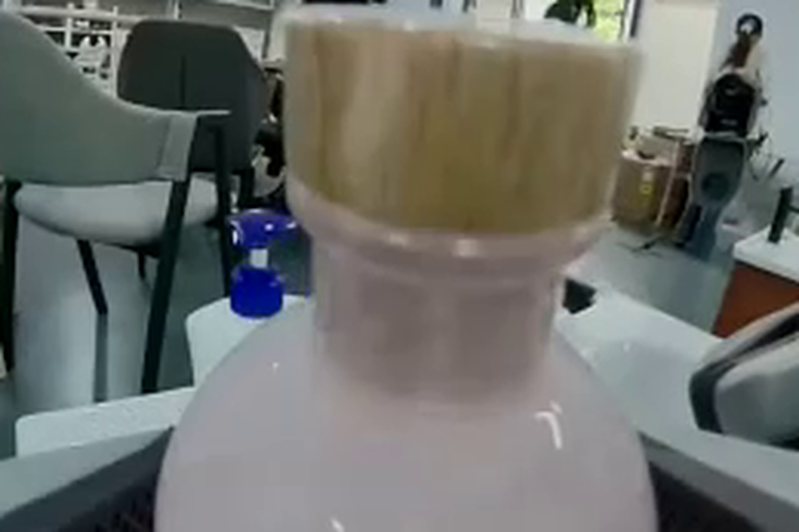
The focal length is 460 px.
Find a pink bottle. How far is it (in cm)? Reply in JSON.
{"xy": [407, 508], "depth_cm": 4.7}
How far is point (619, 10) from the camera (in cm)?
448.5
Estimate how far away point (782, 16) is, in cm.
291.0
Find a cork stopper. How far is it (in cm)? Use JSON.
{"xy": [419, 124], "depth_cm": 4.3}
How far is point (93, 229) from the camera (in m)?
0.737
